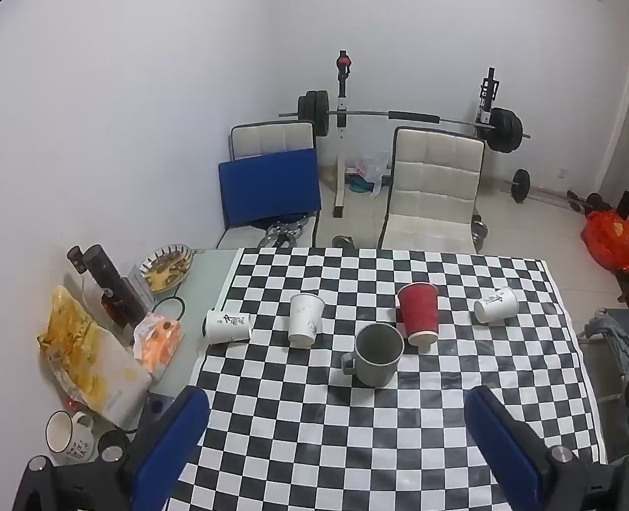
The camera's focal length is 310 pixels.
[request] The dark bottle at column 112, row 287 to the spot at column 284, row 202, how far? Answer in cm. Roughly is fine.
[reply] 96 cm.
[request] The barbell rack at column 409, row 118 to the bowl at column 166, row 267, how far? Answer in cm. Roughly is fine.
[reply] 173 cm.
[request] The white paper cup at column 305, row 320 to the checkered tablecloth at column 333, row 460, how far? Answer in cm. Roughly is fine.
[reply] 27 cm.
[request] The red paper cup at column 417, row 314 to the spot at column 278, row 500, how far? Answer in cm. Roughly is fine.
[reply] 43 cm.
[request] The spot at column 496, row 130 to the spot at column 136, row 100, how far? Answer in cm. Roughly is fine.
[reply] 203 cm.
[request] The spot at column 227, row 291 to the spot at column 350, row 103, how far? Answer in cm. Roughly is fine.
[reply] 190 cm.
